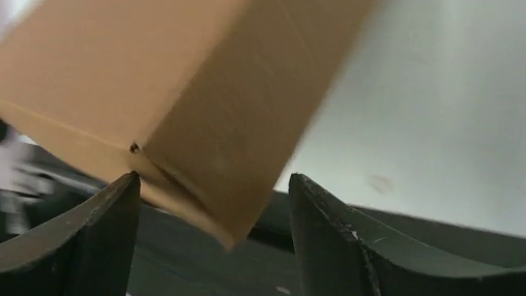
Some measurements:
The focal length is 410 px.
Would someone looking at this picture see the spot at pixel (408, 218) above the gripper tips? no
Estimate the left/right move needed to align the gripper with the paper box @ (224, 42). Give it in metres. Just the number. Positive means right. +0.003
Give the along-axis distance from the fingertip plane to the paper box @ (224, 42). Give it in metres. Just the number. 0.023
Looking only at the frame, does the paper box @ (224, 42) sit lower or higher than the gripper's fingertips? higher
